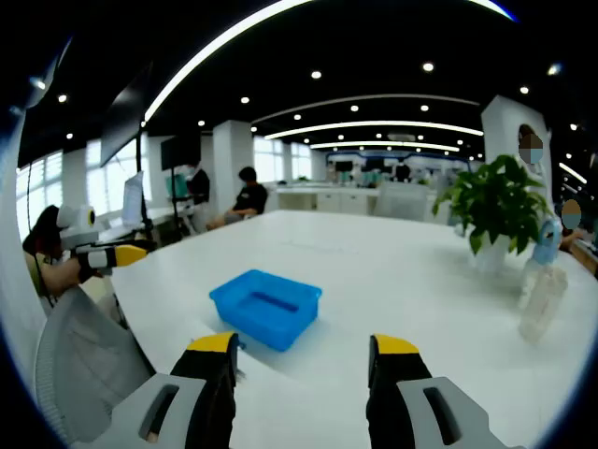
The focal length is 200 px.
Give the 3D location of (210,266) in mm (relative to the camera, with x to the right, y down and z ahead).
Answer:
(-273, 82, 547)

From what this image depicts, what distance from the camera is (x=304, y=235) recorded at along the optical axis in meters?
0.818

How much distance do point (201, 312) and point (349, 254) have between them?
1.465 ft

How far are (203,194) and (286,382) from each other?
8.300 ft

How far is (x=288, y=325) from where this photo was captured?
24.8 cm

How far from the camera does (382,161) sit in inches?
190.10

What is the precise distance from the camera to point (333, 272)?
497mm

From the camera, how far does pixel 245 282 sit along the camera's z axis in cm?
39.1

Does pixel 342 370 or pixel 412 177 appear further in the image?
pixel 412 177

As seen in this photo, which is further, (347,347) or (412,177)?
(412,177)

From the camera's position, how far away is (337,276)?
18.74 inches

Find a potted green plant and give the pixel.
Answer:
[495, 210]

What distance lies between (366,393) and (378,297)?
0.732 ft

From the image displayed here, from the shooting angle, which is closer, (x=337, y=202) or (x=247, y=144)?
(x=337, y=202)

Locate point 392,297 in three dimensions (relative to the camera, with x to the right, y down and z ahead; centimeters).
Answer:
(19.0, 12.3, 36.8)

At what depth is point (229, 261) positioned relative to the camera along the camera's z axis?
1.904 ft

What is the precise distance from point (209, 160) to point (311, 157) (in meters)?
3.106

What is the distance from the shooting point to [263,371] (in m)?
0.221
